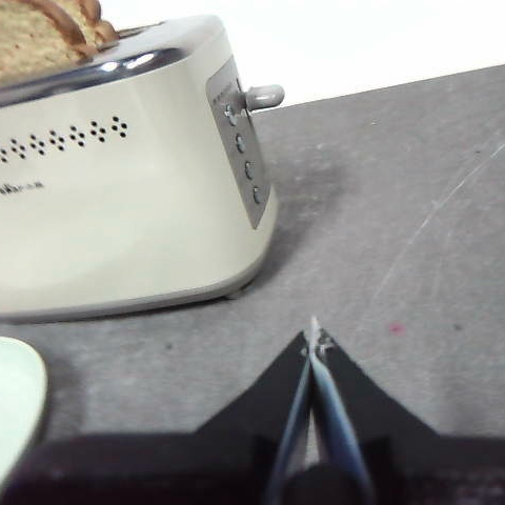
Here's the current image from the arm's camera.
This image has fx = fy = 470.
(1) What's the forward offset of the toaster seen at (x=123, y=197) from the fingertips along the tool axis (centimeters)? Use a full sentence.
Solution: Along the gripper's pointing direction, the toaster seen at (x=123, y=197) lies ahead of the fingertips by 18.0 centimeters.
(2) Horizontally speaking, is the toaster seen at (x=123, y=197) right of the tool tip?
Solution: No
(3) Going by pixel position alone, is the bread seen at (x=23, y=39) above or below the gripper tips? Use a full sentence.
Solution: In the photo, the bread seen at (x=23, y=39) is above the gripper tips.
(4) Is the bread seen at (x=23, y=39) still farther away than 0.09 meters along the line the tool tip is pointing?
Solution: Yes
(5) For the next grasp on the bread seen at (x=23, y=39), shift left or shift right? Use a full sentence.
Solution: In the photo, the bread seen at (x=23, y=39) is found to the left of the gripper.
